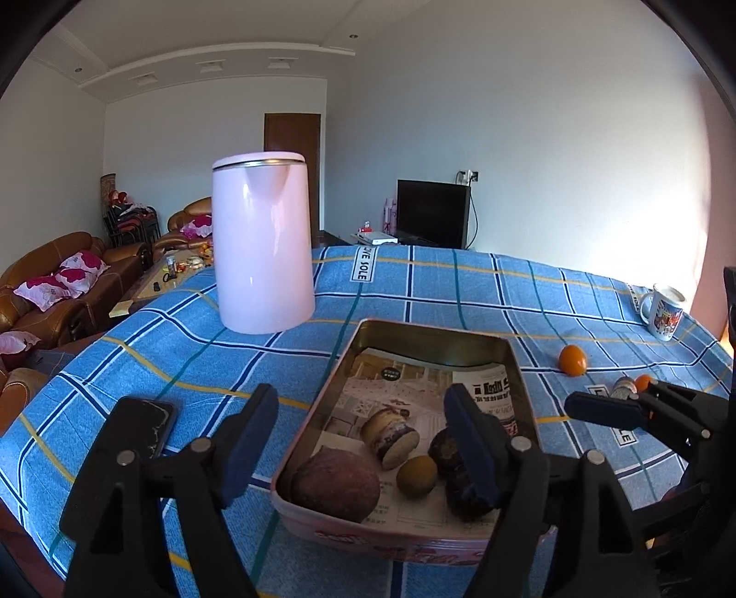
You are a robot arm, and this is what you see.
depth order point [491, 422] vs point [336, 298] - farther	Point [336, 298]
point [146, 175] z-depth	277 cm
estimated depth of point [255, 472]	16 cm
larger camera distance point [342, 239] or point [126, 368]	Point [342, 239]
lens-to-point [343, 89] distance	290 cm
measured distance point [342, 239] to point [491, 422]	394 cm
